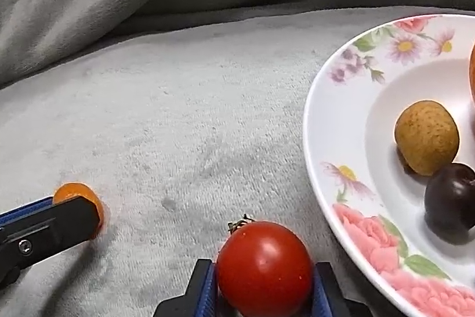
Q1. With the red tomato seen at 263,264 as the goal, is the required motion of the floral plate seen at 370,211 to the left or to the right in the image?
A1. Left

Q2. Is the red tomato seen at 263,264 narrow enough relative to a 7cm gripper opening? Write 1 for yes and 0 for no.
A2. 1

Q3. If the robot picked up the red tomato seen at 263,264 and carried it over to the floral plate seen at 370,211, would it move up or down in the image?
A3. Up

